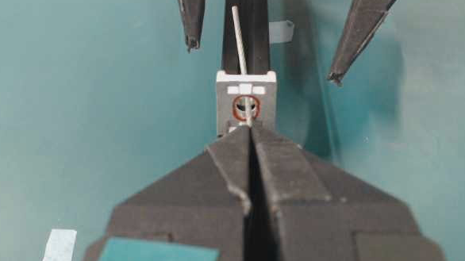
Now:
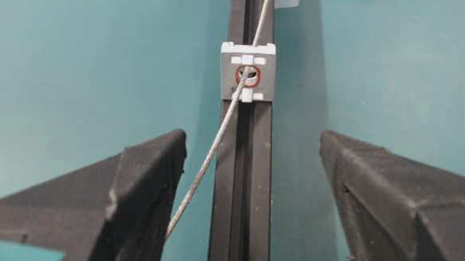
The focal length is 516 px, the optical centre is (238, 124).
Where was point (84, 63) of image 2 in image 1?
[65, 104]
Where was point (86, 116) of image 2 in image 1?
[67, 160]
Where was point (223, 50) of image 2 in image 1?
[218, 79]
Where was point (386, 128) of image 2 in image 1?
[394, 164]
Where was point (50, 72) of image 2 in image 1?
[27, 115]
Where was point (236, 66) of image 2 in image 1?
[233, 96]
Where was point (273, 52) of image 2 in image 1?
[273, 80]
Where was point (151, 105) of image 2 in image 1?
[138, 146]
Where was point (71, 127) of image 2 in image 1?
[50, 173]
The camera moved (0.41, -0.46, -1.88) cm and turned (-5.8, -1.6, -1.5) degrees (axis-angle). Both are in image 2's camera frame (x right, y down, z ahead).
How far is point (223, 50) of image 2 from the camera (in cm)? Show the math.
In image 1: (218, 79)
Lens distortion: small
Without the rotation = (218, 79) rotated by (5.8, 1.6, 1.5) degrees = (234, 25)
Disparity in y = 25 - 50 = -25 px
Pixels from centre = 25 - 124 = -99 px
Depth = (focal length * move down - pixels from centre * move ahead) / disparity = (516 * (-0.46) - (-99) * (-1.88)) / (-25) = (-237.36 - 186.12) / (-25) = -423.48 / (-25) = 16.9 cm
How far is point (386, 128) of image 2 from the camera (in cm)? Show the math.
In image 1: (394, 164)
Lens distortion: small
Without the rotation = (394, 164) rotated by (5.8, 1.6, 1.5) degrees = (409, 116)
Disparity in x = 409 - 386 = 23 px
Pixels from centre = 409 - 238 = 171 px
Depth = (focal length * move right - pixels from centre * move ahead) / disparity = (516 * 0.41 - 171 * (-1.88)) / 23 = (211.56 - (-321.48)) / 23 = 533.04 / 23 = 23.2 cm
